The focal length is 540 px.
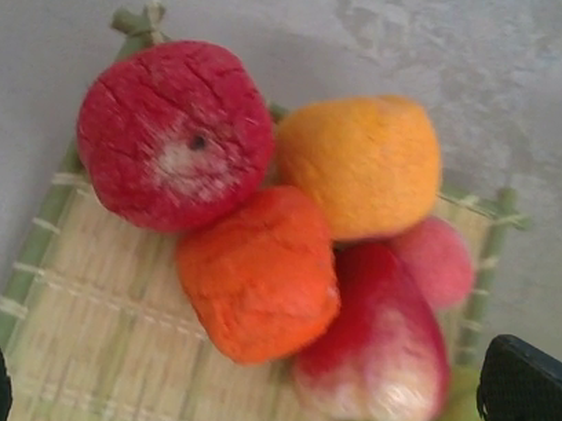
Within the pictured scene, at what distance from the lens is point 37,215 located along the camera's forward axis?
0.188 m

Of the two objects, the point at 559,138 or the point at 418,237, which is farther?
the point at 559,138

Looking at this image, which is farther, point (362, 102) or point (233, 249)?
point (362, 102)

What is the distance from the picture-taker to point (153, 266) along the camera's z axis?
210mm

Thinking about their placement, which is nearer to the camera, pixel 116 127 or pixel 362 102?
pixel 116 127

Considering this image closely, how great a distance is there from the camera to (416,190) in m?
0.204

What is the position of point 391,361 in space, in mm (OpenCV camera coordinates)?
(37, 51, 187)

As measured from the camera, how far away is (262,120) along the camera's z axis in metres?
0.172

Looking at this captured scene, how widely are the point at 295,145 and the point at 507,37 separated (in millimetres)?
224

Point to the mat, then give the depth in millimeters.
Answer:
(112, 405), 194 millimeters

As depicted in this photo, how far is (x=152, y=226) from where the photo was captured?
0.546 feet

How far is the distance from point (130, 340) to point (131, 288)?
0.064 ft

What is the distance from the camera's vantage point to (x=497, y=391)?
9.3 centimetres

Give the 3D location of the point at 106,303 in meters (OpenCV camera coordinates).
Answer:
(-0.065, 0.035, 0.199)

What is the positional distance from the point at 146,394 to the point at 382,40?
0.721ft

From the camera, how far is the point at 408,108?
206 mm

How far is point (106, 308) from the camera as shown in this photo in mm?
199

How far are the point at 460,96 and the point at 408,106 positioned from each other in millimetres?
131

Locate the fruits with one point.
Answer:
(339, 185)
